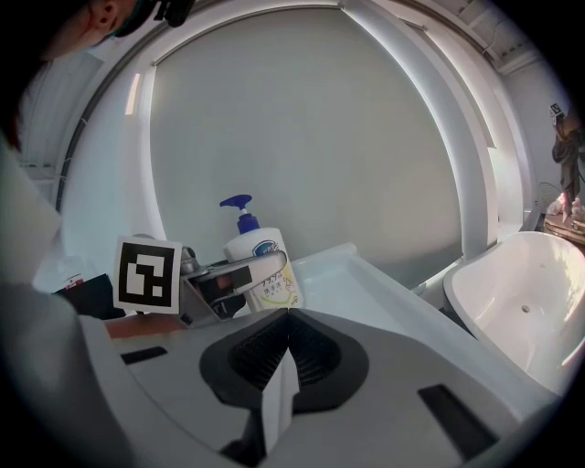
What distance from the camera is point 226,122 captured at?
43.6cm

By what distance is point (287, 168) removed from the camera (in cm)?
46.5

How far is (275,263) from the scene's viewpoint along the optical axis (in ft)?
0.565

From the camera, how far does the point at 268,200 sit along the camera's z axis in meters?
0.483

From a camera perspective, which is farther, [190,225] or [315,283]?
[190,225]

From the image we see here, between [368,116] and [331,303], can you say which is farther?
[368,116]

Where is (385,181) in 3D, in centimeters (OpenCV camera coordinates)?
(36.7, -21.6, 46.4)

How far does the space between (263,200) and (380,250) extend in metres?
0.501

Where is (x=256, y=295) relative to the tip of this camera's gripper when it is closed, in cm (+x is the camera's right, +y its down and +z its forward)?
(-4.1, 2.8, 6.8)

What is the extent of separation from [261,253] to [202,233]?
0.464 metres

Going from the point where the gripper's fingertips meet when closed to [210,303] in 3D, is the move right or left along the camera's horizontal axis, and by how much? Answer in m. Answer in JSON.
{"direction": "left", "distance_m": 0.075}

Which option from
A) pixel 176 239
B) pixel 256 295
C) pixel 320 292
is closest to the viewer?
pixel 256 295

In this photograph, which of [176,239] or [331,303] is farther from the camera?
[176,239]

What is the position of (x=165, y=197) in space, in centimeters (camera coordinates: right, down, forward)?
(-57.8, -17.4, 48.8)

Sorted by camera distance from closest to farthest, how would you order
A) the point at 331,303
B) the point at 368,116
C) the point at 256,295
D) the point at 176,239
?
the point at 256,295
the point at 331,303
the point at 368,116
the point at 176,239

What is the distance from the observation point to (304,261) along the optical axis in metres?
0.388

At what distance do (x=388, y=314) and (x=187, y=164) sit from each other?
0.783 m

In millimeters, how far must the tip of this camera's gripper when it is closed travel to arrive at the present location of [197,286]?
86

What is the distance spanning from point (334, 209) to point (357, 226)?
0.370 ft

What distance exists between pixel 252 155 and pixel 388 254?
2.193 ft

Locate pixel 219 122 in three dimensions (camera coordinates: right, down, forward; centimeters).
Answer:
(-29.9, -46.7, 43.5)

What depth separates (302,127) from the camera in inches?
17.28

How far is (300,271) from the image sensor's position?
0.372 m

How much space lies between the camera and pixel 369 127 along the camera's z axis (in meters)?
0.430

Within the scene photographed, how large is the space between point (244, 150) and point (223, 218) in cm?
27.0

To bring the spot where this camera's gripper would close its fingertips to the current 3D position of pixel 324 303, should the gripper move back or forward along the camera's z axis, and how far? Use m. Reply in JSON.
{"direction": "forward", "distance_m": 0.146}

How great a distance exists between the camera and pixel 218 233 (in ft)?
1.656
